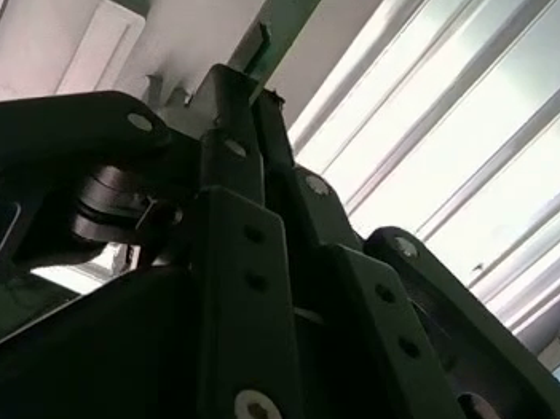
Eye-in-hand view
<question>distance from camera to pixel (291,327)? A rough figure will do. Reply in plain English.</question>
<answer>The depth is 81 mm.</answer>
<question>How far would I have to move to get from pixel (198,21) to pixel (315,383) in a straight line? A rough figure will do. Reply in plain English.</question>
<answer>It's about 171 mm.</answer>
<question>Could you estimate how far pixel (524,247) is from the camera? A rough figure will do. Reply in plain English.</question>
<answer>That's 321 mm.</answer>
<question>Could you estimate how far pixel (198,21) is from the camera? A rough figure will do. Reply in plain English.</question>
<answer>Roughly 226 mm.</answer>
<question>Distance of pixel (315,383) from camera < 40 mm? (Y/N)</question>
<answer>N</answer>
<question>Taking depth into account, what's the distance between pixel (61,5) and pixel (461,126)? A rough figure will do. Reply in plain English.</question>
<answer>Roughly 171 mm in a straight line.</answer>
